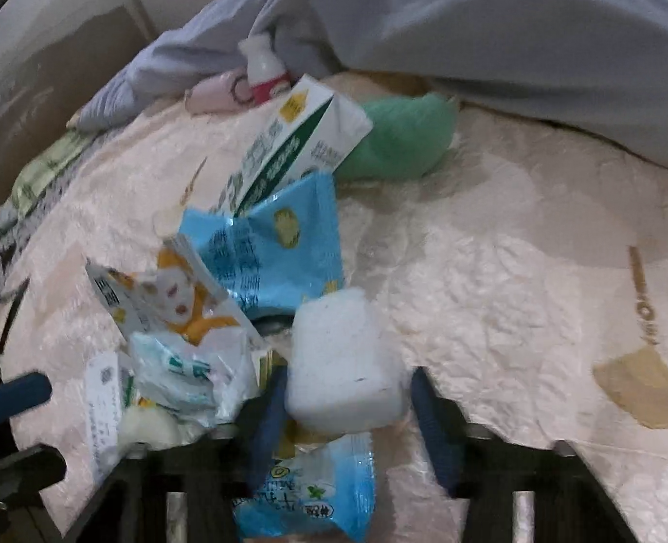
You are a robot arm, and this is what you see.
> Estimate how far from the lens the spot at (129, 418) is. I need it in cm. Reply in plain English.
10.3 centimetres.
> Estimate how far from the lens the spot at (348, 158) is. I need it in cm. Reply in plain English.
18.2 centimetres.
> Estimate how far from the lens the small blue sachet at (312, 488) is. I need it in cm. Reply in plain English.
8.6 centimetres.
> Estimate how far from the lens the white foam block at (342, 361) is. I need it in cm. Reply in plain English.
10.3 centimetres.
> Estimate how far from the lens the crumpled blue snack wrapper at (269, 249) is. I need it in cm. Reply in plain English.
15.6 centimetres.
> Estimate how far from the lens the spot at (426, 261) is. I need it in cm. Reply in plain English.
15.9 centimetres.
